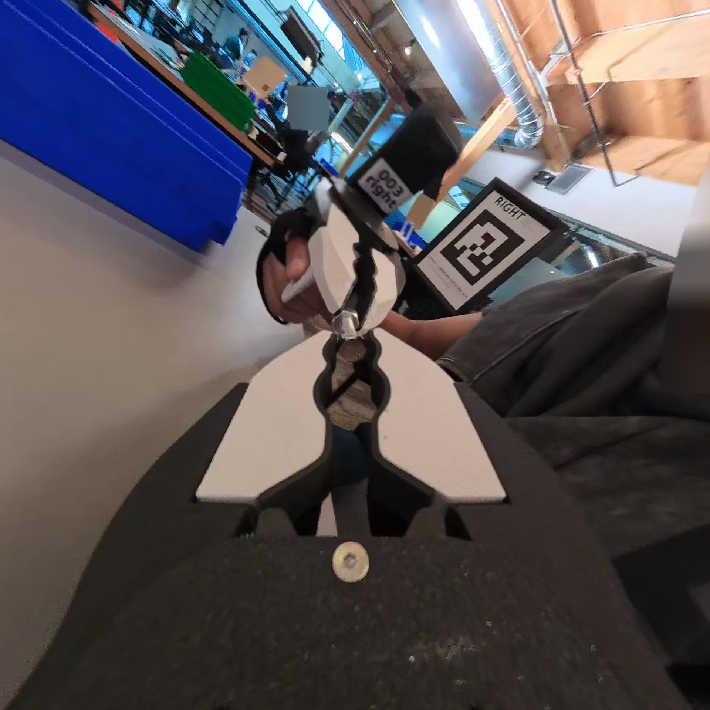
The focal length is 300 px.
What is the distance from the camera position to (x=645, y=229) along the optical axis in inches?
122.21

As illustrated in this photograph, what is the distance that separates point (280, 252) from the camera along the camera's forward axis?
0.765 feet

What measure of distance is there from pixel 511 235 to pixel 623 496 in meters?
0.63

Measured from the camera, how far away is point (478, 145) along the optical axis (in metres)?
3.66

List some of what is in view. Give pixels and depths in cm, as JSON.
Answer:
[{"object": "black-and-white marker board", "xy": [484, 246], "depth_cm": 75.1}, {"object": "nut", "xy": [345, 325], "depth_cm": 15.2}]

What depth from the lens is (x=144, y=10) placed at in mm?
3980

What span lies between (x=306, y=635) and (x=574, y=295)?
0.51m

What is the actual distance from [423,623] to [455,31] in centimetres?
488.7

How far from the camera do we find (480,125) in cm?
429.2

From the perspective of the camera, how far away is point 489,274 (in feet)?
2.38

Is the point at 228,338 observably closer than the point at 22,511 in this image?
No

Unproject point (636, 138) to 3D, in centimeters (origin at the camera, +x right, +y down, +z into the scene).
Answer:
(323.6, -249.2, 342.3)

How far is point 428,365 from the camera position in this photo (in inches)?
4.03

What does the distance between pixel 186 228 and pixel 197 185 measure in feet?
0.17

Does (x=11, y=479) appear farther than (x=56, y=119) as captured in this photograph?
No

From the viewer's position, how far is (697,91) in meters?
2.62

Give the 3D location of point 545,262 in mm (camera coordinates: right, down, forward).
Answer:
(2671, -1295, 4166)

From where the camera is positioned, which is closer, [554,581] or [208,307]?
[554,581]
